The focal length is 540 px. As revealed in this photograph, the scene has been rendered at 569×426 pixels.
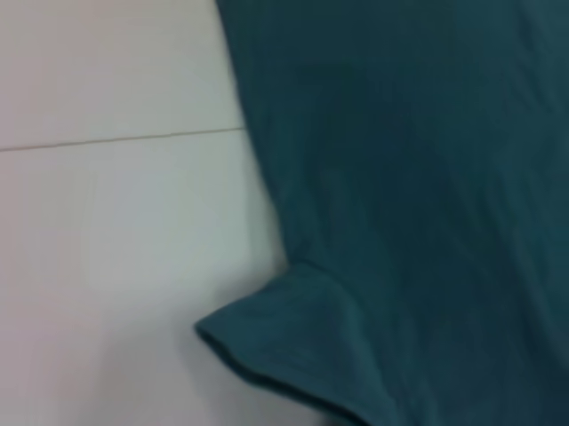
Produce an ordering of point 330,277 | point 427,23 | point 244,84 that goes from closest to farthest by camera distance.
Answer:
point 330,277 < point 244,84 < point 427,23

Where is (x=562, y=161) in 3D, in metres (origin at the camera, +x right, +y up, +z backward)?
(0.223, 0.043, -0.430)

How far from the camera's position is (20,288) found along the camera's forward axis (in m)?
0.300

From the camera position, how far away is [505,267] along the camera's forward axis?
36.6 cm

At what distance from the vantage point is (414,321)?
331 mm

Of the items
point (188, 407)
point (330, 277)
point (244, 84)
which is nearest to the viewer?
point (188, 407)

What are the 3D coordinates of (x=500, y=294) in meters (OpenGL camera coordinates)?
(0.143, -0.051, -0.353)

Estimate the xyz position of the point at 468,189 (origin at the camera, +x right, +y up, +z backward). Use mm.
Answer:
(138, 20, -396)

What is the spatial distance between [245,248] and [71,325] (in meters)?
0.108

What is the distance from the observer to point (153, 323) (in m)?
0.303

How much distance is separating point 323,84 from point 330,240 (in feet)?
0.467

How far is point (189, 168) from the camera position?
0.363 m

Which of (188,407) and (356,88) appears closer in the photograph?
(188,407)

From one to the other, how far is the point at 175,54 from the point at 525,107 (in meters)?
0.289

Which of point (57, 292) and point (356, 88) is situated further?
point (356, 88)

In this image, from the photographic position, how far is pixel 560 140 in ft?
1.451

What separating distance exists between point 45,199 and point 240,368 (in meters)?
0.156

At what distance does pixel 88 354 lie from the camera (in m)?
0.288

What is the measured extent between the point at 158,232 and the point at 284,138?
11.6cm

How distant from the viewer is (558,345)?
1.121ft

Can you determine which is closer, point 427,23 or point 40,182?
point 40,182

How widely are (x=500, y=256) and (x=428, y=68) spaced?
6.98 inches

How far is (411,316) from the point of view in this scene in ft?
1.089
